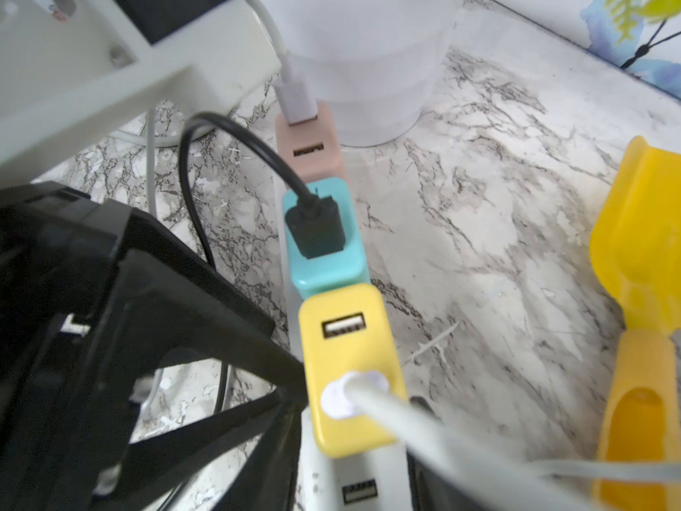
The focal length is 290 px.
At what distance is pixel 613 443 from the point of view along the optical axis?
4.11 inches

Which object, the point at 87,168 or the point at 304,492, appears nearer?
the point at 304,492

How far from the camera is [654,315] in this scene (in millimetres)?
129

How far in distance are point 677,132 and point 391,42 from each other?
0.653ft

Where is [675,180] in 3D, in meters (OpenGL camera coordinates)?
(0.176, 0.037, -0.146)

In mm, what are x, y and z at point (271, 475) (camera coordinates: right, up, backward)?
(-16, -47, -66)

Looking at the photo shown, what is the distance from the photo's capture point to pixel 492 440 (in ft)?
0.408

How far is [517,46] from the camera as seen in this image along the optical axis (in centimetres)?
23.8

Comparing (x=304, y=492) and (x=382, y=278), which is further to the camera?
(x=382, y=278)

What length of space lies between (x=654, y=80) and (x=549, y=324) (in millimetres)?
236

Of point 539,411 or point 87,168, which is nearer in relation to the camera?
point 539,411

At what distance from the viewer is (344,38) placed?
137 millimetres

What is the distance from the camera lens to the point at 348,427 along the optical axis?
0.084 meters

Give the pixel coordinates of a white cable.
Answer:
(421, 424)

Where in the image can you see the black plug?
(317, 226)

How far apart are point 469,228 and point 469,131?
0.077 metres

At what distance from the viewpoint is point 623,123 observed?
189 mm

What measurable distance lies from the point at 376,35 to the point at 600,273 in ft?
0.513

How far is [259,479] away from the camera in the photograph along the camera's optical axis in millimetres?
64
